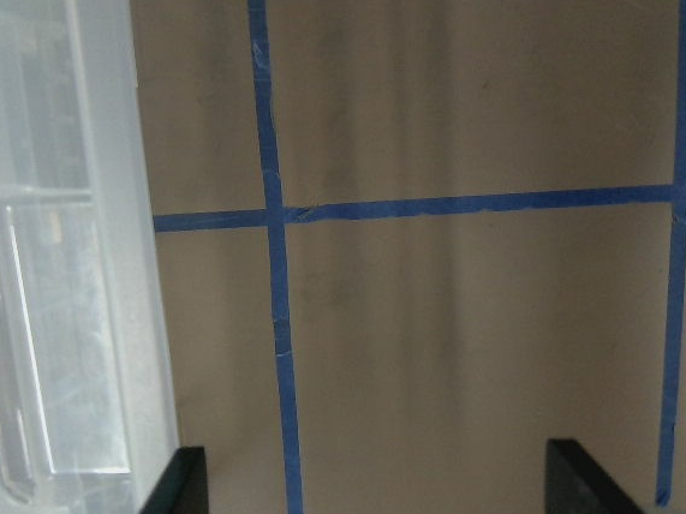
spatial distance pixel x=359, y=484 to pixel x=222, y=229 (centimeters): 18
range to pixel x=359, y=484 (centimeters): 36
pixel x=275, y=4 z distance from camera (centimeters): 30
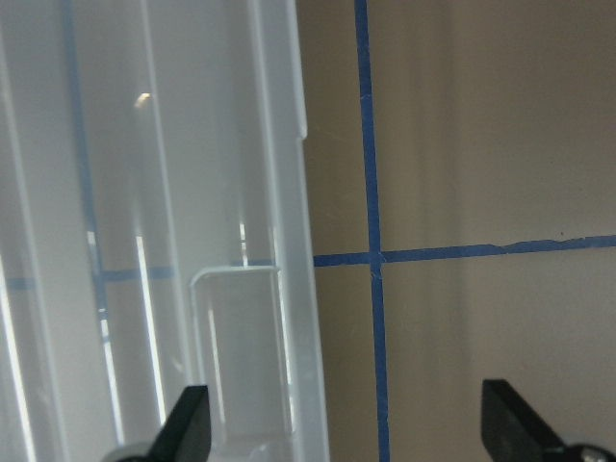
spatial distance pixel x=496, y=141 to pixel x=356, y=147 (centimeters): 12
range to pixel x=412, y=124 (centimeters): 37
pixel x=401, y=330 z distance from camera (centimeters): 39
